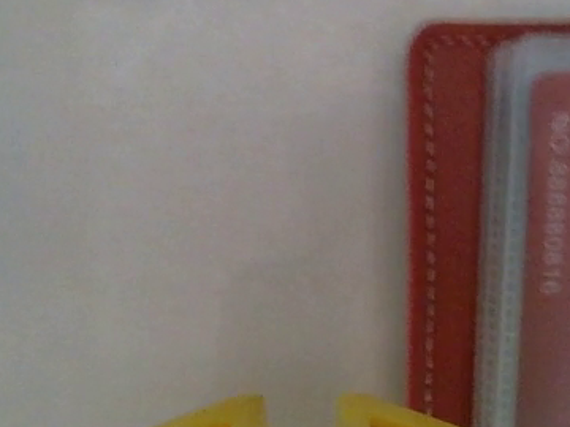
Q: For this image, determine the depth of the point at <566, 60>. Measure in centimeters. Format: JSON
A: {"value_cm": 9.5}
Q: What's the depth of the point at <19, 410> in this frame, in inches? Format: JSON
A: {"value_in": 4.8}
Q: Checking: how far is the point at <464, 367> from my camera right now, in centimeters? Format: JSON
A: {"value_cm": 10.8}
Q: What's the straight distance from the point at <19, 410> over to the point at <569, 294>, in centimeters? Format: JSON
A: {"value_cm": 10.2}
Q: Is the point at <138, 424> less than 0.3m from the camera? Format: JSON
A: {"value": true}
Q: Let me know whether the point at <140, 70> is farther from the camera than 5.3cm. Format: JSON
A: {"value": true}
